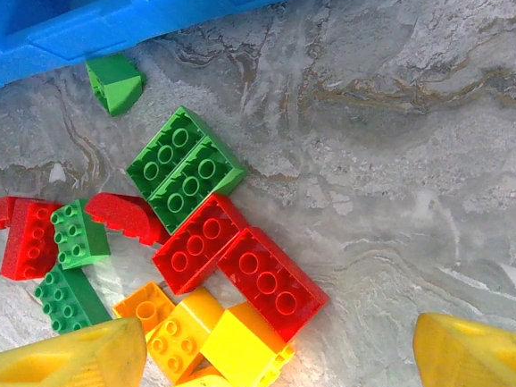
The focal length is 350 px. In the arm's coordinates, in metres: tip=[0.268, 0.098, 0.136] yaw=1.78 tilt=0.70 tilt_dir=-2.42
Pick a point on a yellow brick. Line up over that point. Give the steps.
Yellow brick: pixel (244, 348)
Where the gripper would land: (358, 289)
Offset right in the image ~ -0.059 m
Offset up in the image ~ -0.030 m
Image right, in the arm's axes = (cos(yaw), sin(yaw)) = (cos(1.78), sin(1.78)) = (-0.208, 0.978)
Image up, in the arm's axes = (-sin(yaw), cos(yaw)) = (-0.978, -0.208)
Move = offset right * image right + offset up * image up = -0.059 * (-0.208, 0.978) + (-0.030) * (-0.978, -0.208) = (0.042, -0.051) m
New position = tip + move = (0.268, 0.098) + (0.042, -0.051) = (0.310, 0.047) m
Distance to move = sqrt(0.042**2 + (-0.051)**2) = 0.066 m
Lined up already (within 0.02 m)? 0.066 >= 0.02, so no
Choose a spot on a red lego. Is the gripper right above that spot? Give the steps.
Red lego: pixel (188, 257)
Where the gripper would land: (358, 289)
Offset right in the image ~ -0.102 m
Offset up in the image ~ 0.020 m
Image right, in the arm's axes = (cos(yaw), sin(yaw)) = (cos(1.78), sin(1.78)) = (-0.208, 0.978)
Image up, in the arm's axes = (-sin(yaw), cos(yaw)) = (-0.978, -0.208)
Move = offset right * image right + offset up * image up = -0.102 * (-0.208, 0.978) + 0.020 * (-0.978, -0.208) = (0.002, -0.104) m
New position = tip + move = (0.268, 0.098) + (0.002, -0.104) = (0.270, -0.006) m
Distance to move = sqrt(0.002**2 + (-0.104)**2) = 0.104 m
Lined up (within 0.02 m)? 0.104 >= 0.02, so no
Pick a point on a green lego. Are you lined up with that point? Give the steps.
Green lego: pixel (81, 239)
Where the gripper would land: (358, 289)
Offset right in the image ~ -0.202 m
Offset up in the image ~ 0.035 m
Image right, in the arm's axes = (cos(yaw), sin(yaw)) = (cos(1.78), sin(1.78)) = (-0.208, 0.978)
Image up, in the arm's axes = (-sin(yaw), cos(yaw)) = (-0.978, -0.208)
Move = offset right * image right + offset up * image up = -0.202 * (-0.208, 0.978) + 0.035 * (-0.978, -0.208) = (0.008, -0.205) m
New position = tip + move = (0.268, 0.098) + (0.008, -0.205) = (0.276, -0.107) m
Distance to move = sqrt(0.008**2 + (-0.205)**2) = 0.205 m
Lined up (within 0.02 m)? 0.205 >= 0.02, so no
